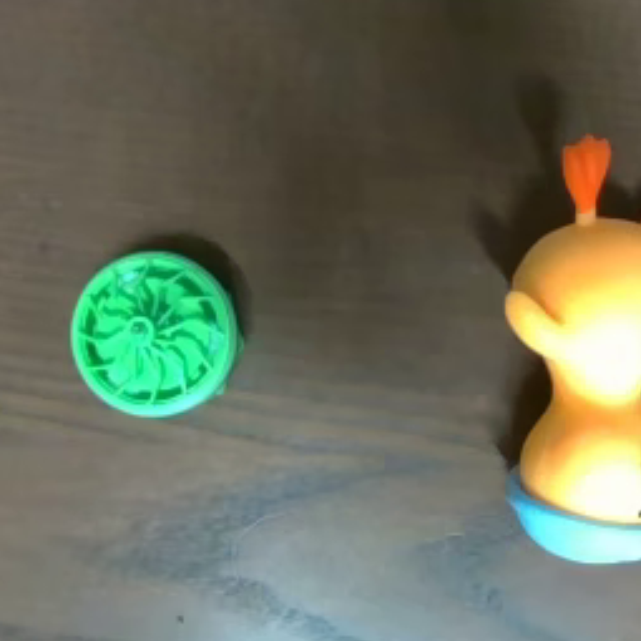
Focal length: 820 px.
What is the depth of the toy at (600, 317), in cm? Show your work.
Real size ≈ 12.3 cm
Endpoints: (598, 139), (604, 561)
Apparent size = √((604 - 598)² + (561 - 139)²) = 422 px
Depth = focal length × real size / apparent size = 820 × 12.3 / 422 = 23.9 cm
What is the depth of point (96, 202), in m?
0.280
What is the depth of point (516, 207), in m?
0.281
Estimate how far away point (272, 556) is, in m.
0.281
